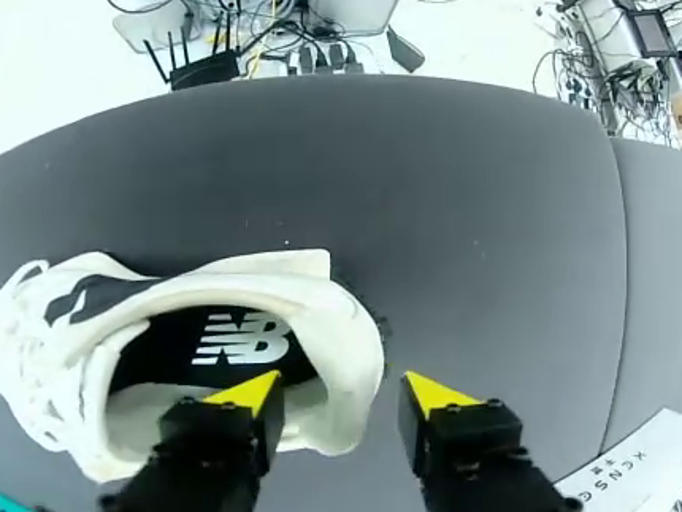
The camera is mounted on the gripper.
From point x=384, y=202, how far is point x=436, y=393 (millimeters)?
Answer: 139
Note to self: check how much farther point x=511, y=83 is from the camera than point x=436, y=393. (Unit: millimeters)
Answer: 941
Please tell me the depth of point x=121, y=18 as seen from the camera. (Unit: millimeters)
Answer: 550
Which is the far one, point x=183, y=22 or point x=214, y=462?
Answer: point x=183, y=22
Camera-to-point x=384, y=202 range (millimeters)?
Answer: 212
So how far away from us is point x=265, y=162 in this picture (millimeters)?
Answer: 202
